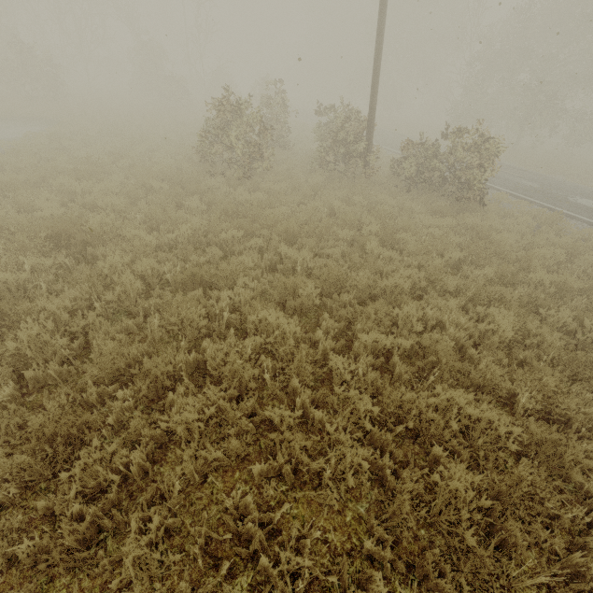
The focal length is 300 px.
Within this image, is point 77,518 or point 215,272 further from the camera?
point 215,272

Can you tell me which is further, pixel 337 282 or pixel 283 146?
pixel 283 146

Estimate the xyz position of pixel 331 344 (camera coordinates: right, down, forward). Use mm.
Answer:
(539, 743, 4662)

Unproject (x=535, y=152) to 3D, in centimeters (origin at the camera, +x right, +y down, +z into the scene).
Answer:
(2028, -1220, 2533)

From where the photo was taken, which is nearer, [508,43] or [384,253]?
[384,253]

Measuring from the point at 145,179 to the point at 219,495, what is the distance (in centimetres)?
919

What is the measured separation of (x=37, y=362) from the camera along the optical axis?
157 inches

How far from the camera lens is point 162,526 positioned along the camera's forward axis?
2.83 metres

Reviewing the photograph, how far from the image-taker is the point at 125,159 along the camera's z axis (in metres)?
10.8

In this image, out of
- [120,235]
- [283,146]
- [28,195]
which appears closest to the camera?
[120,235]

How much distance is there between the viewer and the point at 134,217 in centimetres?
792

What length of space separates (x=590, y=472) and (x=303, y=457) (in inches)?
140

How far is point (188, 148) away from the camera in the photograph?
1298cm

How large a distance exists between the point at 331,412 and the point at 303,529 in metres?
1.19

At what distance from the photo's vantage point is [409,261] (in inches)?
281

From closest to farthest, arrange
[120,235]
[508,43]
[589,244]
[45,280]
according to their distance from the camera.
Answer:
[45,280]
[120,235]
[589,244]
[508,43]

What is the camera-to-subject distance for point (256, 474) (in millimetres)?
3148

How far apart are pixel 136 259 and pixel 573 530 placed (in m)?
7.54

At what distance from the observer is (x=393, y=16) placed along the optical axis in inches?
1299

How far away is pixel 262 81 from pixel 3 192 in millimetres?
28077

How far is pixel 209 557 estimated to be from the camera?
274cm

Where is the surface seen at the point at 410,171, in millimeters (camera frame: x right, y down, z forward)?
(4411, -4845, 11571)
